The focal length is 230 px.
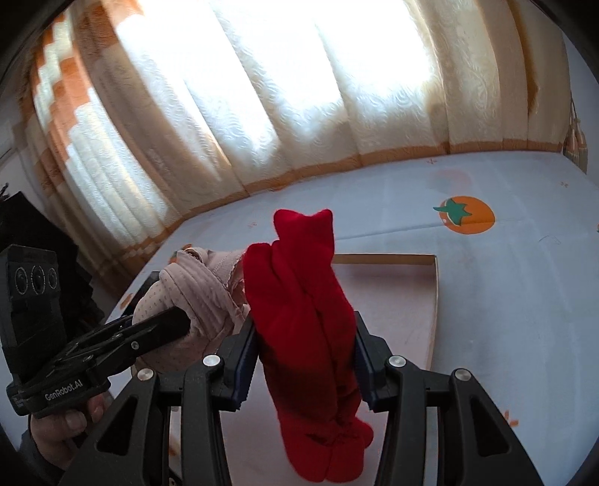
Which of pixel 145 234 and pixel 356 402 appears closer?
pixel 356 402

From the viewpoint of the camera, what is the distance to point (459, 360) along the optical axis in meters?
0.133

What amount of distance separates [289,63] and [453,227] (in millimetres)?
382

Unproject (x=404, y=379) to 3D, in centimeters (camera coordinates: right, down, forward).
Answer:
(3.8, 4.5, 7.0)

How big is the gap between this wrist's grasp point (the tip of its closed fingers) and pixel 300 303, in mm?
31

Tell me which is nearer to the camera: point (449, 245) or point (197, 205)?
point (449, 245)

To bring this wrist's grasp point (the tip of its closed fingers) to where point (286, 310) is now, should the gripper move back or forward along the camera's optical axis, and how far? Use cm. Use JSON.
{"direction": "back", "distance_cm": 2.5}

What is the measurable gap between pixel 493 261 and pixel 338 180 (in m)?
0.341

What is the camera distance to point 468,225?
0.220 metres

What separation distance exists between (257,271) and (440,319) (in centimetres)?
15.9

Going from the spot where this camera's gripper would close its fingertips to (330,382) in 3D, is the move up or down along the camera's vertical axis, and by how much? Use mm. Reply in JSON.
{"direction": "down", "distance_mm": 22}

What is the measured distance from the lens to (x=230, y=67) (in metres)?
0.326

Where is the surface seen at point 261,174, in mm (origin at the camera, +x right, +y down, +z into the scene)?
(-100, -204, 537)

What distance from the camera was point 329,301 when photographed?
4.02 inches

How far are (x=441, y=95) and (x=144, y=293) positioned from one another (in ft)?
2.483

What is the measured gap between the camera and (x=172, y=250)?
1.937ft

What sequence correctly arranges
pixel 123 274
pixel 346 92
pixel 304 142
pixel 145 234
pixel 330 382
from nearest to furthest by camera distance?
pixel 330 382 < pixel 346 92 < pixel 304 142 < pixel 145 234 < pixel 123 274

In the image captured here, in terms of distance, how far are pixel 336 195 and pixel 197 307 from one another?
1.091ft

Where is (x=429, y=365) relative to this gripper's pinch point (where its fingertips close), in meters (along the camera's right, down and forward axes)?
(0.093, 0.043, 0.009)

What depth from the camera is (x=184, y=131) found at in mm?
461

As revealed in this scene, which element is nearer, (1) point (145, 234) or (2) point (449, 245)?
(2) point (449, 245)

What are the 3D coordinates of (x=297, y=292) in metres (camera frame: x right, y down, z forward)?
(-0.002, 0.016, 0.104)

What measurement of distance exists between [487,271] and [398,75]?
339mm

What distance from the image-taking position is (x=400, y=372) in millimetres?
74

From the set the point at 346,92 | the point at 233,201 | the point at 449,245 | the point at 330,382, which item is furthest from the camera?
the point at 233,201

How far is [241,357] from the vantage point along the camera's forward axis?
8.6 cm

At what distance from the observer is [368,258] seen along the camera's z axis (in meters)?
0.225
